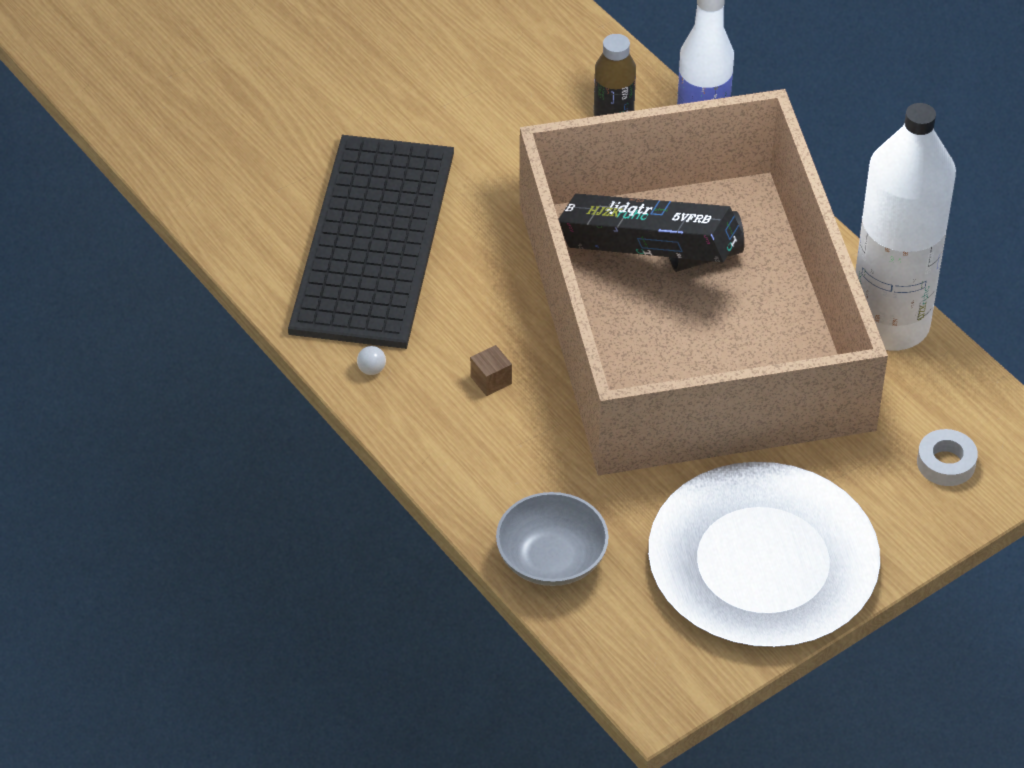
The camera's distance to the bottle seen at <614, 77> comes out to 11 ft.
The distance between the lens and the ball seen at <371, 360> is 10 ft.
From the look of it, the bowl seen at <552, 538> is 10 ft from the camera.
Between the spot at <827, 730> and the spot at <775, 346>, the one more in the foreground is the spot at <775, 346>.
Measured from the camera, the farther of the spot at <538, 569> and the spot at <70, 391> is the spot at <70, 391>.
The estimated distance from the bowl seen at <552, 538> to the spot at <70, 391> is 4 ft.
The vector from the spot at <539, 217> to the spot at <775, 346> has a length of 1 ft.
